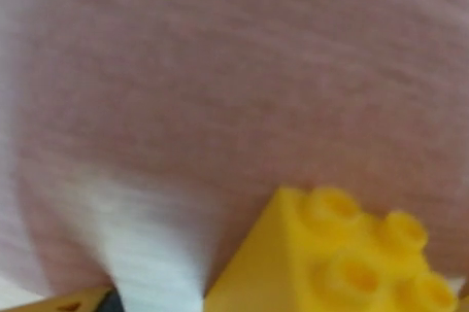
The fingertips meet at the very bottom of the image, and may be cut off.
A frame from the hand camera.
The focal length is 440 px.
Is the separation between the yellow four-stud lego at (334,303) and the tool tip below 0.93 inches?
no
